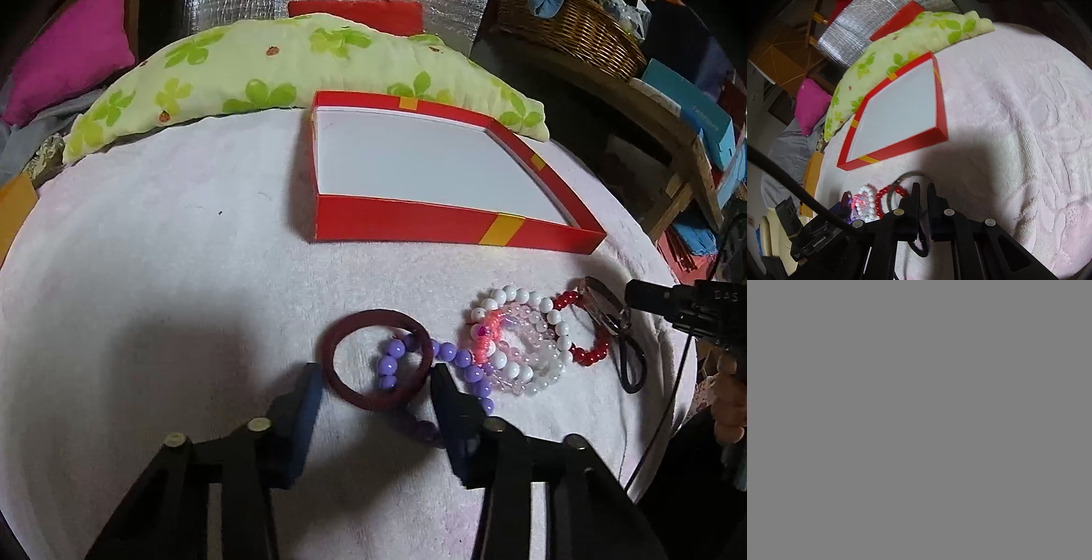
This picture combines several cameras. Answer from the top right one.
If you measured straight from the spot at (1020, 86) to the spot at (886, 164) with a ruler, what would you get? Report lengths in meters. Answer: about 0.243 m
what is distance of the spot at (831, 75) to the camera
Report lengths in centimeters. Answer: about 77.6 cm
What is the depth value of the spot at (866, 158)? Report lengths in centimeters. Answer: about 21.7 cm
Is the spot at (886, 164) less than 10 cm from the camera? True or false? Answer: false
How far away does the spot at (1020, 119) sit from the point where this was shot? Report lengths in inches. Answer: about 4.7 in
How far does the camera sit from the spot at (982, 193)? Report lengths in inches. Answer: about 4.6 in
